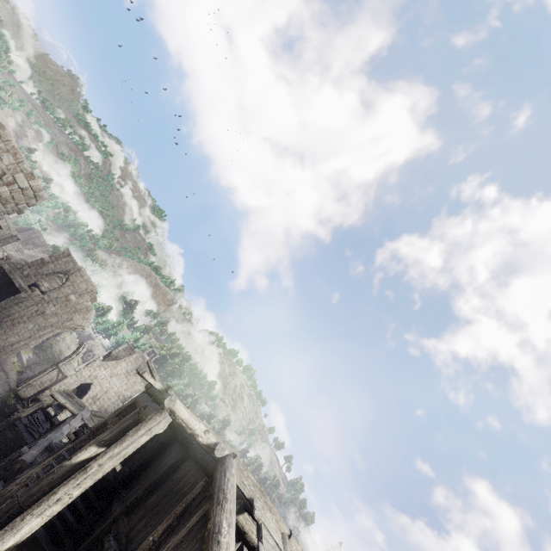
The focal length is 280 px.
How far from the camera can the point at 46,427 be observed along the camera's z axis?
2427cm

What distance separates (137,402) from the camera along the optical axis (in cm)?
970

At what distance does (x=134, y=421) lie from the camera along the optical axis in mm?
8531

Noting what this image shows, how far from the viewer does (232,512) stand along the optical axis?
5.76 meters

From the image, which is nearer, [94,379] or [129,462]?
[129,462]

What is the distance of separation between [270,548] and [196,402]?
7975 centimetres

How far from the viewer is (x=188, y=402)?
76125mm

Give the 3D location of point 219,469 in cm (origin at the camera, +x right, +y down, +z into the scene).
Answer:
(-143, 491, 697)

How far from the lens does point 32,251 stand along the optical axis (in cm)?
5706

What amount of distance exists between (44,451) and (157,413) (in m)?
10.1

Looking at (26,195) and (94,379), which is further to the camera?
(94,379)

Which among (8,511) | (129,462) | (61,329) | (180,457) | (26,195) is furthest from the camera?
(61,329)

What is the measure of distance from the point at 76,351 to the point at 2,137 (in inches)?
1032

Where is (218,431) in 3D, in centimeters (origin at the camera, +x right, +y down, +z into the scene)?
(-1328, 3625, 6391)

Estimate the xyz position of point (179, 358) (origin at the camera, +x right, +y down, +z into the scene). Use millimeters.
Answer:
(-26808, 23201, 76938)

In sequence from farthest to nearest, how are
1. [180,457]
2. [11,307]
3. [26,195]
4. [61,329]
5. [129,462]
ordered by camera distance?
[61,329] → [11,307] → [26,195] → [129,462] → [180,457]

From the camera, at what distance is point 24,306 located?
28.2 metres

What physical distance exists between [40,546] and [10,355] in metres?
28.3

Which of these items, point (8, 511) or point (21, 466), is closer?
point (8, 511)

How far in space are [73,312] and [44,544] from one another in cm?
3013

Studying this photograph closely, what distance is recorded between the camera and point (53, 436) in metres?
13.4

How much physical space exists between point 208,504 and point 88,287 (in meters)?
33.8

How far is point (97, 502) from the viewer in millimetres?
8906
